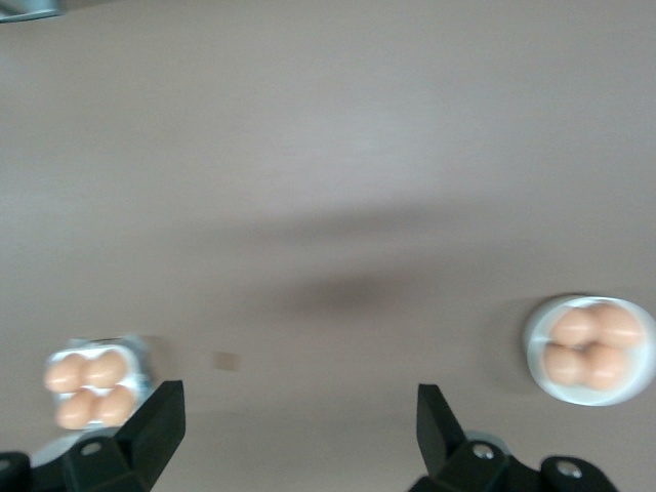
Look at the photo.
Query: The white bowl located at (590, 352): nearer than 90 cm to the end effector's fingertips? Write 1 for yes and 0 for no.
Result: 1
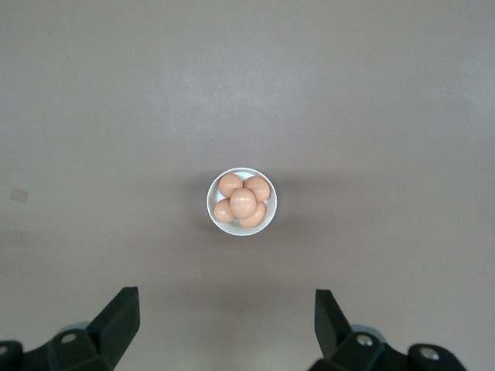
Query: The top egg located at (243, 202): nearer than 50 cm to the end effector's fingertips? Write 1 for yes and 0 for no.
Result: 1
